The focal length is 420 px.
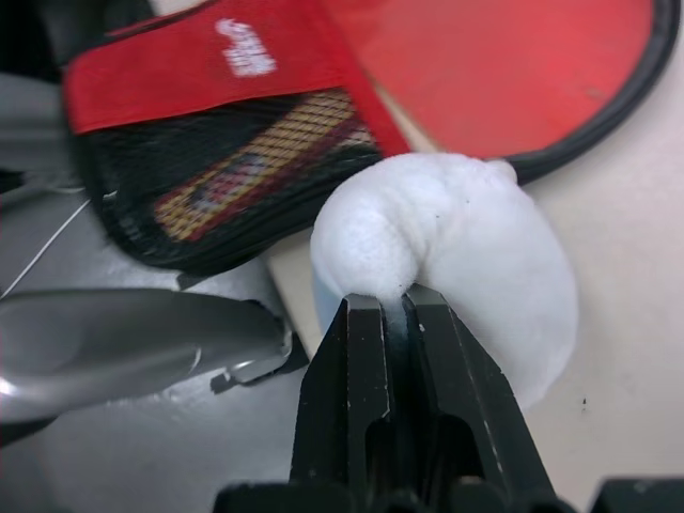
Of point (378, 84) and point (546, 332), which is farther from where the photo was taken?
point (378, 84)

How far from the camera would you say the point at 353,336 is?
0.247 feet

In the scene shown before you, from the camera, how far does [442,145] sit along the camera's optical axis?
0.20 metres

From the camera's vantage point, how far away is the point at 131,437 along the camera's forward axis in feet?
2.92

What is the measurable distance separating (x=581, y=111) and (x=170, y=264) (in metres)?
0.20

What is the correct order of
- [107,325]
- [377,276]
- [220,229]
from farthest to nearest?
[107,325]
[220,229]
[377,276]

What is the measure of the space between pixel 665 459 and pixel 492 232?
5.58 inches

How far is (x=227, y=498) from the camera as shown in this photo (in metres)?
0.05

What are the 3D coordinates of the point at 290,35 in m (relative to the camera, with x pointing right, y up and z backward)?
(-0.023, 0.103, -0.197)

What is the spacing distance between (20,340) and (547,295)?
36.8 centimetres

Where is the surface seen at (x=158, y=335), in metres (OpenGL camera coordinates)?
(-0.172, -0.077, -0.397)

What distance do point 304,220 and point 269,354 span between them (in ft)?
1.66

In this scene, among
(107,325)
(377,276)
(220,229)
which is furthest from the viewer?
(107,325)

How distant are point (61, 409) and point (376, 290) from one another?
1.196 feet

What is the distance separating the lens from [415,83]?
0.20m

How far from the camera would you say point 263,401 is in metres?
0.89

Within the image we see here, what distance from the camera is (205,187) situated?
182 mm

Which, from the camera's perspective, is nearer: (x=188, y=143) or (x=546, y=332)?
(x=546, y=332)

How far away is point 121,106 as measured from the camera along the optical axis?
0.19 meters

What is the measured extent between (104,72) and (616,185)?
0.24 metres

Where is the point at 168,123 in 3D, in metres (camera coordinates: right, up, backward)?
(-0.078, 0.059, -0.189)

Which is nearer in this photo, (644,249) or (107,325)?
(644,249)

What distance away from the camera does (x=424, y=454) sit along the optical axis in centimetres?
6.6
